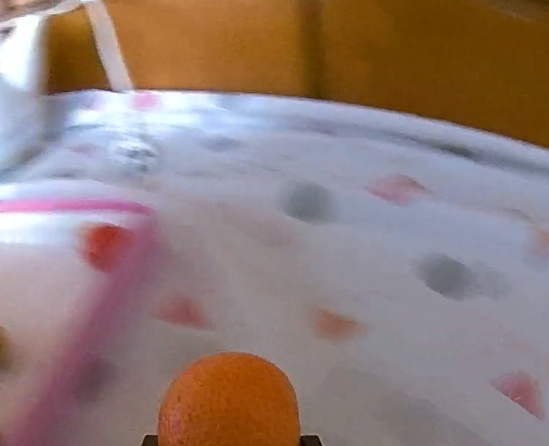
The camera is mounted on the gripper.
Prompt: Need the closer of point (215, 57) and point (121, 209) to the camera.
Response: Point (121, 209)

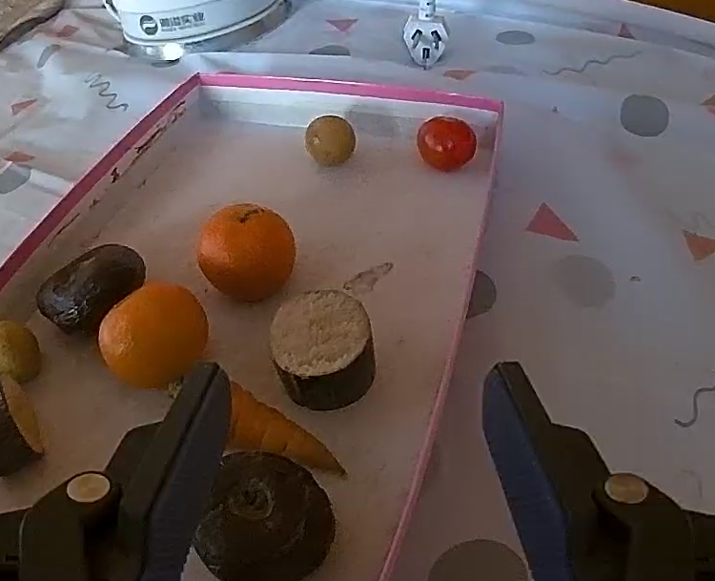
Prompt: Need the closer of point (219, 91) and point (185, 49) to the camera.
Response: Point (219, 91)

